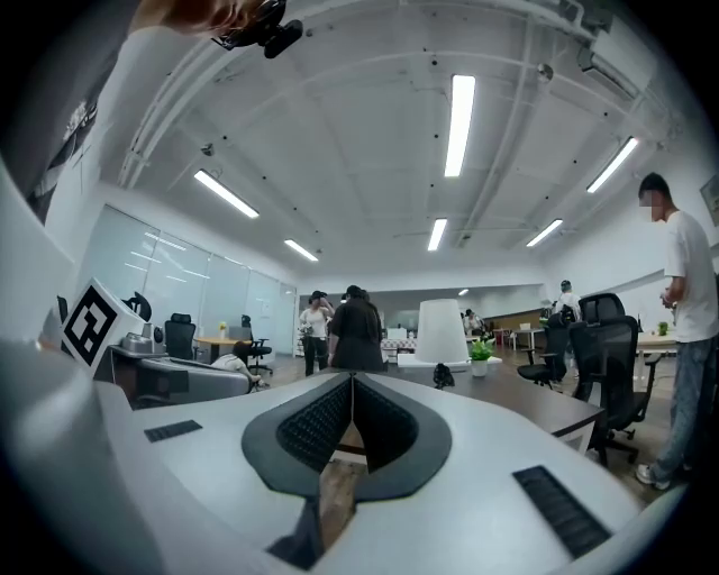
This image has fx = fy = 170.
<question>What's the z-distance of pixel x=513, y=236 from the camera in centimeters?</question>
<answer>351 centimetres</answer>
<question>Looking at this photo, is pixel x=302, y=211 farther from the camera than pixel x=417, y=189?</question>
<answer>Yes</answer>
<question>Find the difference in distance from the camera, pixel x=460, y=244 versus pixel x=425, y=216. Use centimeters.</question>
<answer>69 centimetres</answer>
